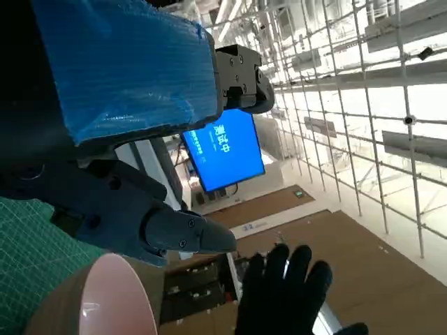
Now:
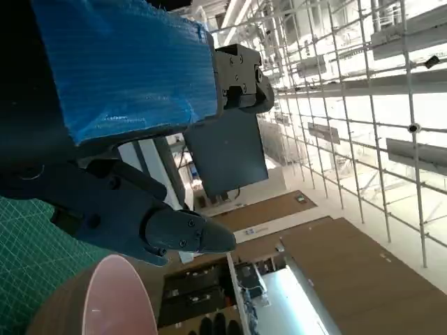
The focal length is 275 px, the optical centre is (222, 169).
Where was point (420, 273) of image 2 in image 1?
[418, 263]
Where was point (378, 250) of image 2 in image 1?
[376, 242]
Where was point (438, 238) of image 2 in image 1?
[435, 228]
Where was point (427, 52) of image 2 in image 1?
[421, 44]
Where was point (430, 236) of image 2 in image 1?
[427, 226]
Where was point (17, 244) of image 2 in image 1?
[13, 245]
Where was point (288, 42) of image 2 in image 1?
[282, 37]
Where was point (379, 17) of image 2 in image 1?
[373, 9]
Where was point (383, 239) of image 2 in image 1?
[381, 231]
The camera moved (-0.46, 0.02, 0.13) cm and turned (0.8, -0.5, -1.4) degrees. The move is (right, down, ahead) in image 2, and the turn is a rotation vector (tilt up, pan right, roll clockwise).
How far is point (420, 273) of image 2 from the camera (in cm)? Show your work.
Same point in image 1: (418, 263)
Lens distortion: small
Corrected for the turn = (418, 263) rotated by (-0.8, 0.5, 1.4) degrees = (420, 273)
Parallax in x = 420 - 420 = 0 px, too small to triangulate
Depth ≈ 258.7 cm
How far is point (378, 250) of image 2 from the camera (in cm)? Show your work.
Same point in image 1: (376, 242)
Lens distortion: small
Corrected for the turn = (376, 242) rotated by (-0.8, 0.5, 1.4) degrees = (378, 250)
Parallax in x = 378 - 378 = 0 px, too small to triangulate
Depth ≈ 282.8 cm
